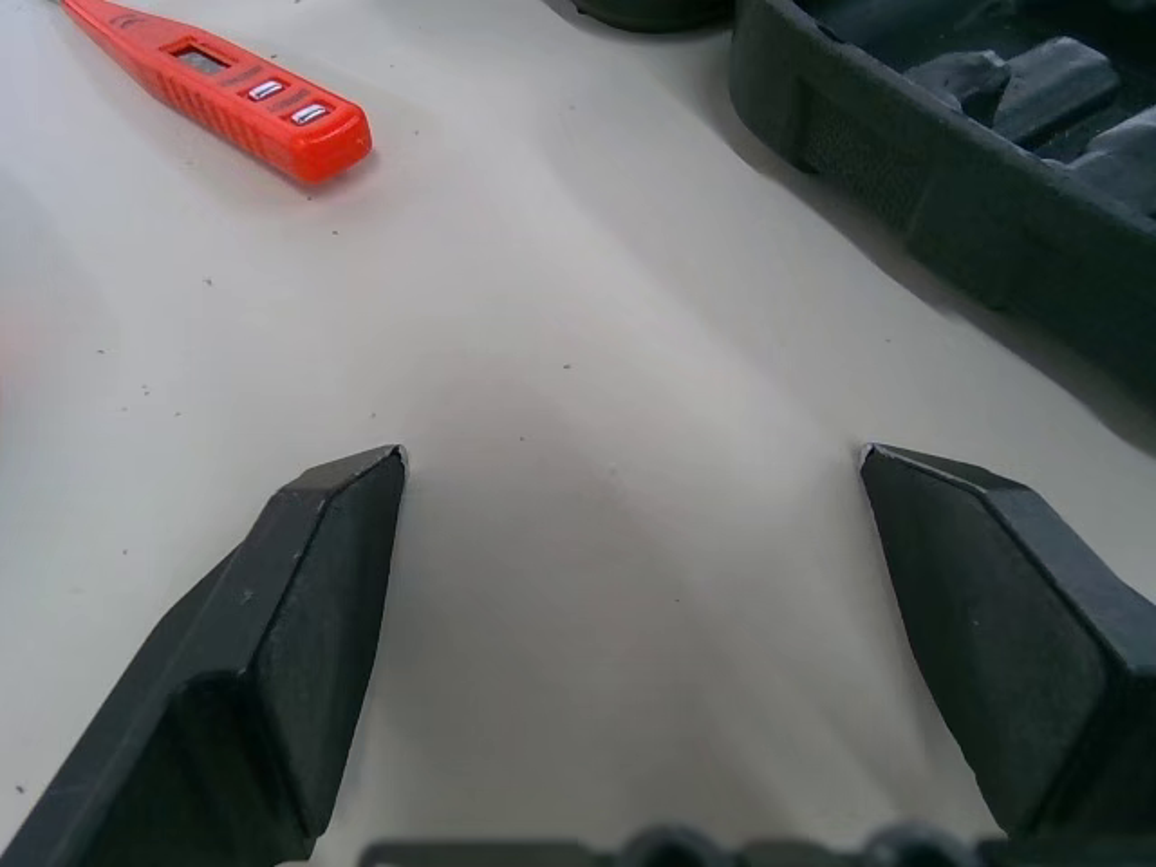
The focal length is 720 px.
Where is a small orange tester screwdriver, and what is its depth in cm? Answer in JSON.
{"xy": [311, 134], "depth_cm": 13.0}
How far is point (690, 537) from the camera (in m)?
0.099
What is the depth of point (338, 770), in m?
0.075
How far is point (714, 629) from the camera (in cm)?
9.2
